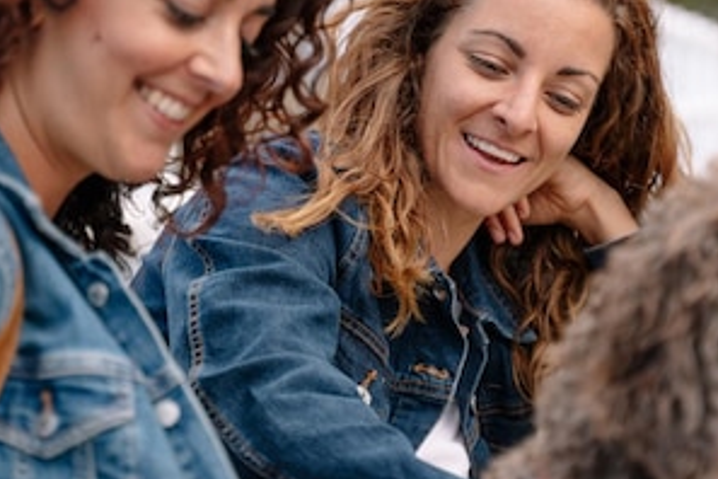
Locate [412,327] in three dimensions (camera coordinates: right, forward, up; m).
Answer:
(0.09, 2.81, -0.15)

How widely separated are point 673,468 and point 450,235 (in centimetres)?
119

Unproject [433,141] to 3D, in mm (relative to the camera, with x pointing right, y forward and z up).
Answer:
(124, 2792, 163)

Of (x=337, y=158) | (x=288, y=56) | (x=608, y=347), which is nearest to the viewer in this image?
(x=608, y=347)

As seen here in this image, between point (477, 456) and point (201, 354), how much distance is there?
661 mm

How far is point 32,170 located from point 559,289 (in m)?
1.30

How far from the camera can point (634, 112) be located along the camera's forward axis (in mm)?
2996

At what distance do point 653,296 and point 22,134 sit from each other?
727 mm

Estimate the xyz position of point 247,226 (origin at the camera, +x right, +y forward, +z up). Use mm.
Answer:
(-168, 2566, 20)

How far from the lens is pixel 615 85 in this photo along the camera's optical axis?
2.95m

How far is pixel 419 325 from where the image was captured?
2.81 meters

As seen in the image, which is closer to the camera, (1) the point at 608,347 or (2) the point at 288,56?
(1) the point at 608,347

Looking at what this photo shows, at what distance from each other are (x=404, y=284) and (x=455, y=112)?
12.0 inches

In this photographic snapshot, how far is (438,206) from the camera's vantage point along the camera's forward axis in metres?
2.84

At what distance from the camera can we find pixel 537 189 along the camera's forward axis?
296 cm

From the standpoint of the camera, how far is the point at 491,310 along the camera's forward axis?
2.93 metres

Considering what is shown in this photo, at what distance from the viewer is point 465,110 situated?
274 cm

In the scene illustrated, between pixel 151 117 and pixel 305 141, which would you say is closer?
pixel 151 117

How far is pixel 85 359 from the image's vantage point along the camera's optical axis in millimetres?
1818

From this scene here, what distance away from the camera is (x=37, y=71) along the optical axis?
1.89 m

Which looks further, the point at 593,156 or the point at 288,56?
the point at 593,156

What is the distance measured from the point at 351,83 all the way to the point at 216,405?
27.0 inches

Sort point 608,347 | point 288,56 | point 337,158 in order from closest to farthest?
point 608,347 → point 288,56 → point 337,158
